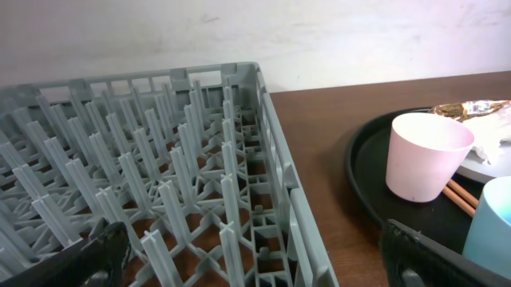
In the pointing direction, the distance still to close between the jaws and the pink cup at x=432, y=139 is 8 in.
The Euclidean distance from the gripper fingertips to the white plate at x=481, y=172 is 15 in.
Horizontally, the pink cup at x=432, y=139 is offset from the gripper to the right.
